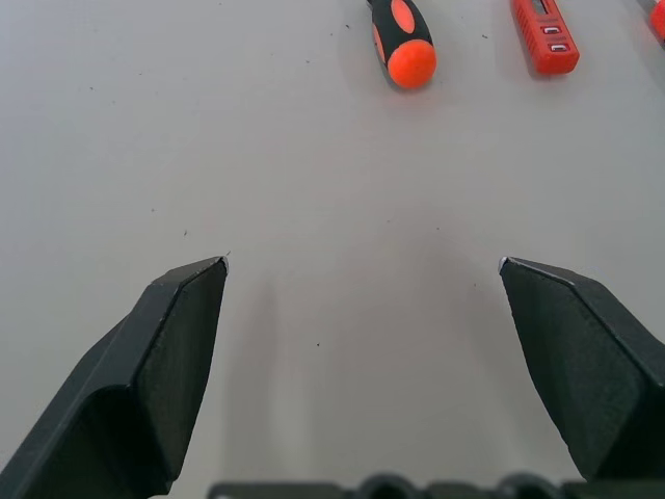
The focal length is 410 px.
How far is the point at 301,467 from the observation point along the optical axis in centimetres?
12.1

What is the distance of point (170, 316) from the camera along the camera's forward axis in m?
0.07

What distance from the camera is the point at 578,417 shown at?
7.1 centimetres

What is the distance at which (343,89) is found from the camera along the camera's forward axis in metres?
0.20

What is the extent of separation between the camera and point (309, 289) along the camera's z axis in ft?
0.48

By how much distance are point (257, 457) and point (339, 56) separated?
0.18 m

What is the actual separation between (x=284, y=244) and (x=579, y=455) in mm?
111

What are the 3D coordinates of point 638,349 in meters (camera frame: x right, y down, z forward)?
(0.047, 0.015, 0.061)

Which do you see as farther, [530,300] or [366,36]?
[366,36]

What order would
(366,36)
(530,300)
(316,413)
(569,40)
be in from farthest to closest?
(366,36), (569,40), (316,413), (530,300)

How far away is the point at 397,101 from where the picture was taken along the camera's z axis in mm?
189

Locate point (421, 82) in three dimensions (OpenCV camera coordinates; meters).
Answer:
(0.042, -0.078, 0.188)

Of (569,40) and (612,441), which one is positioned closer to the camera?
(612,441)

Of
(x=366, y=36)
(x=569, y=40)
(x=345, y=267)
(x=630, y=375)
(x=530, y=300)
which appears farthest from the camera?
(x=366, y=36)

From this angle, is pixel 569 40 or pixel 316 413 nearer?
pixel 316 413

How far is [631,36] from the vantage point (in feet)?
0.64

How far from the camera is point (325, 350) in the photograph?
0.14m

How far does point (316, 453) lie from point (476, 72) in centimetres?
17.9

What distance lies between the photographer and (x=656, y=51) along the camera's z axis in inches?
7.46

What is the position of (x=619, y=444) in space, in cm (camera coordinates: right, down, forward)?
(4.5, 3.0, 6.3)

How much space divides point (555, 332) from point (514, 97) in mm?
142

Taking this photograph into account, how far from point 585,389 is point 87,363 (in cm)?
8.1
